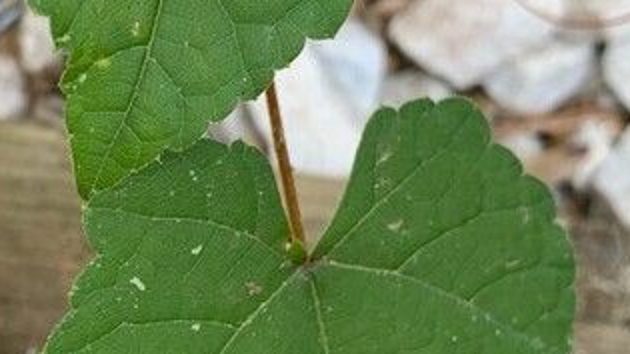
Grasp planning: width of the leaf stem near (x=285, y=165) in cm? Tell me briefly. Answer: It's about 0.2 cm across.
